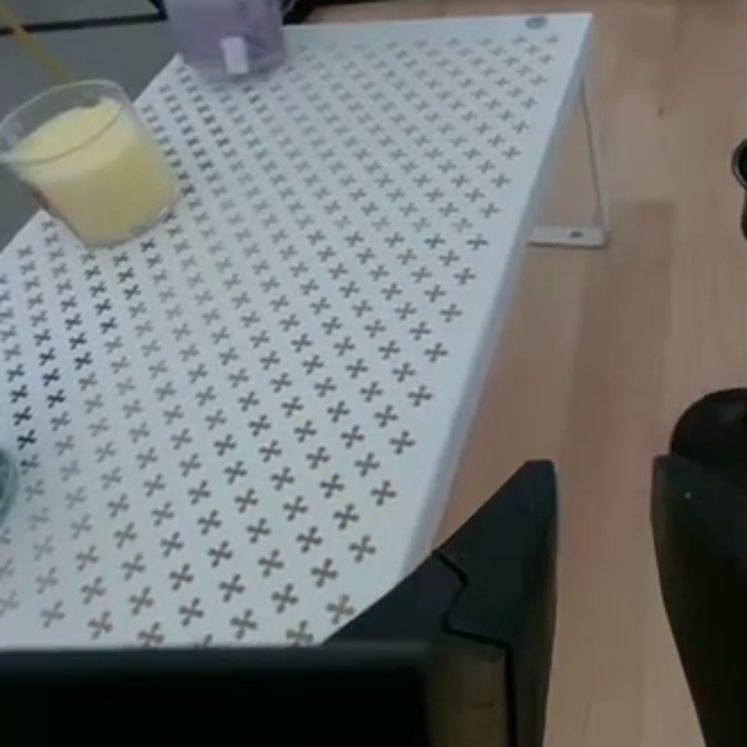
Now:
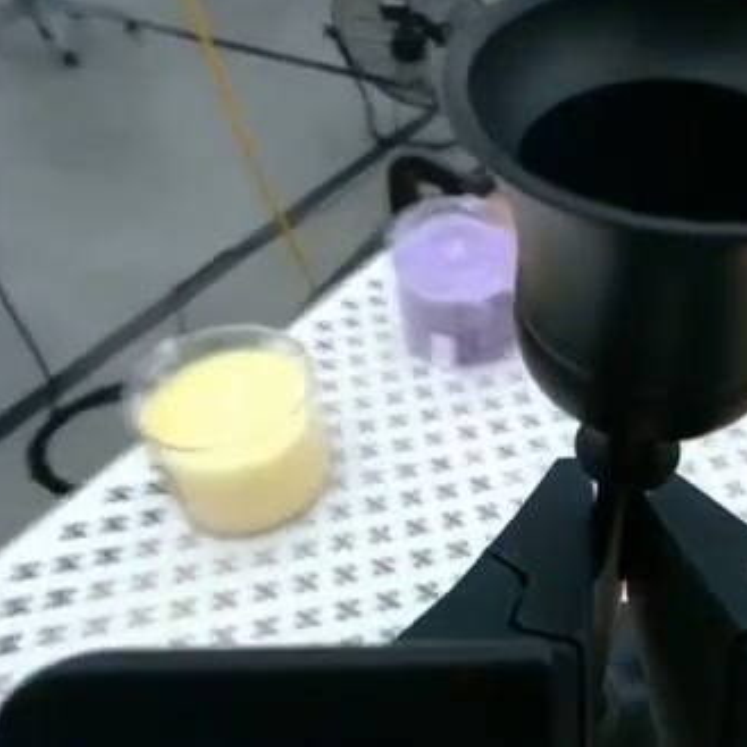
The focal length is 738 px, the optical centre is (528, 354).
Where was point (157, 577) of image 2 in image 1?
[72, 281]
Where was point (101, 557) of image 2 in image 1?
[26, 286]
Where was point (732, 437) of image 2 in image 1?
[474, 67]
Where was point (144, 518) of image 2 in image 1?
[50, 257]
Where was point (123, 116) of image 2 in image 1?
out of view
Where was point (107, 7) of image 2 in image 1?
out of view
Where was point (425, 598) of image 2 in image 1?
[268, 224]
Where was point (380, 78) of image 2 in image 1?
hidden
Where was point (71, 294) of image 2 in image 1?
out of view
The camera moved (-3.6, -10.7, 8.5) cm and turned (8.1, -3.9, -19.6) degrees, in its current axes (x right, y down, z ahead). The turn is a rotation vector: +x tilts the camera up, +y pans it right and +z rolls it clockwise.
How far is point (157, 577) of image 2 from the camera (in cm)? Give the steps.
Match in image 1: (72, 281)
Lens distortion: small
Without the rotation = (72, 281) rotated by (-8.1, 3.9, 19.6) degrees = (175, 252)
Shift in y = 252 - 577 = -325 px
Pixels from centre = 252 - 354 = -102 px
Depth = (focal length * move down - pixels from centre * move ahead) / shift = (738 * (-10.7) - (-102) * 8.5) / (-325) = (-7896.6 - (-867)) / (-325) = -7029.6 / (-325) = 21.6 cm
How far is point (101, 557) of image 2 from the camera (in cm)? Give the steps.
Match in image 1: (26, 286)
Lens distortion: small
Without the rotation = (26, 286) rotated by (-8.1, 3.9, 19.6) degrees = (135, 242)
Shift in y = 242 - 557 = -315 px
Pixels from centre = 242 - 354 = -112 px
Depth = (focal length * move down - pixels from centre * move ahead) / shift = (738 * (-10.7) - (-112) * 8.5) / (-315) = (-7896.6 - (-952)) / (-315) = -6944.6 / (-315) = 22.0 cm
